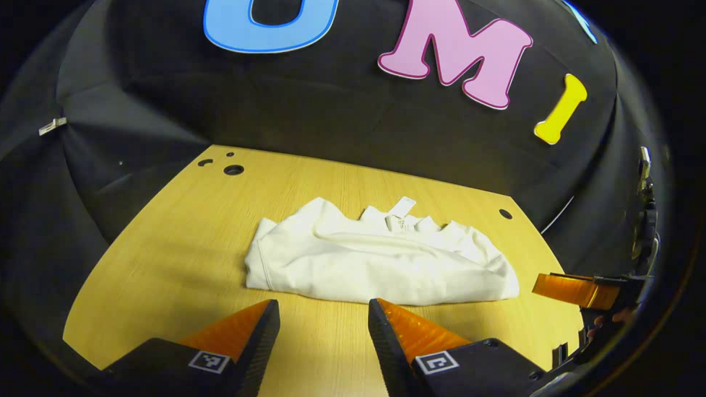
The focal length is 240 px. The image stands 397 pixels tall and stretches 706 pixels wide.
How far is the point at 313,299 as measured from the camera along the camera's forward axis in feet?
0.972

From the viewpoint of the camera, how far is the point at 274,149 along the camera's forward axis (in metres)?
0.606

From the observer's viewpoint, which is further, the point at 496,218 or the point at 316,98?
the point at 496,218

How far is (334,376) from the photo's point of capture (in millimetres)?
201

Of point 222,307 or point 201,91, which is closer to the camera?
point 222,307

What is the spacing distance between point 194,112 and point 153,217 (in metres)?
0.337

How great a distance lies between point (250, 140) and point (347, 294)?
511 millimetres

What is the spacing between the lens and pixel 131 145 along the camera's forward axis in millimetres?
422

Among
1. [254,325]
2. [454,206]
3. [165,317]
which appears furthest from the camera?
[454,206]

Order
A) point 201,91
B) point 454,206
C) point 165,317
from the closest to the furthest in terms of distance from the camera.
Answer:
point 165,317
point 201,91
point 454,206

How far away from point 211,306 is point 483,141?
0.701m

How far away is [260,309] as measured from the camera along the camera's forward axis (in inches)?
4.66

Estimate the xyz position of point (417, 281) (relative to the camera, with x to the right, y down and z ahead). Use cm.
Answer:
(10.1, 14.1, 32.3)

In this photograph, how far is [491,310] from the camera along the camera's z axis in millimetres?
324

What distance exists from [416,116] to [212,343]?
0.558 m

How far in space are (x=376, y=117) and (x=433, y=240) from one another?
1.092 ft

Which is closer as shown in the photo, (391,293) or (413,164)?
(391,293)

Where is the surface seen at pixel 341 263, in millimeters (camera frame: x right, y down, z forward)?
(-15, 105, 316)

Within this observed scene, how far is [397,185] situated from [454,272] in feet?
1.157

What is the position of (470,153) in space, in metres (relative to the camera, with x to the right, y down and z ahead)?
(0.327, -0.139, 0.570)

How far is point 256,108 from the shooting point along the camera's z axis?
0.483 metres

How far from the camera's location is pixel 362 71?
415 mm

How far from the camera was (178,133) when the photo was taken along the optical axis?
1.684 ft
